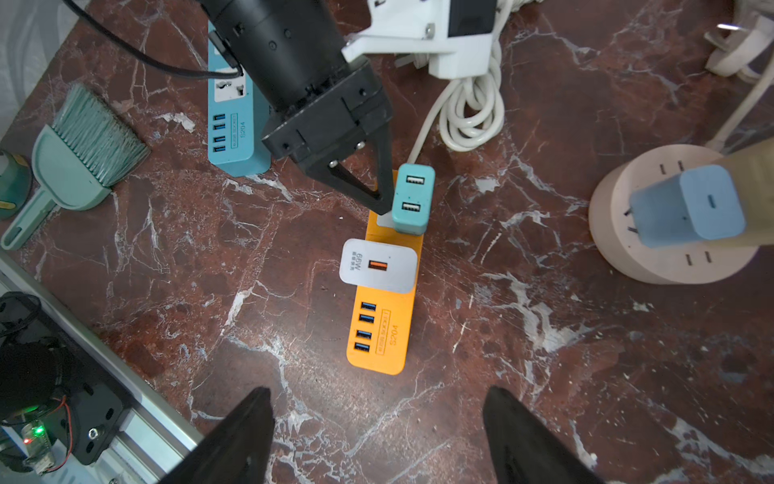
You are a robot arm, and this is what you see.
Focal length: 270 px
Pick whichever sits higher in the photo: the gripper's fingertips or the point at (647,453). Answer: the gripper's fingertips
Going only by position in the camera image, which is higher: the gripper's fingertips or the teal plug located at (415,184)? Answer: the teal plug located at (415,184)
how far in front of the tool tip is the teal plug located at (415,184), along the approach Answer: approx. 12.3 cm
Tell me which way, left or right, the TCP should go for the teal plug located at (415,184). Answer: right
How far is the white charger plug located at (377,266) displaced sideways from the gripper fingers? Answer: left: 0.2 cm
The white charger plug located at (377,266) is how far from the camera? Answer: approx. 18.3 cm
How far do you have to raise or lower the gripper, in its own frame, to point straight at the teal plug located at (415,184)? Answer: up: 3.8 cm
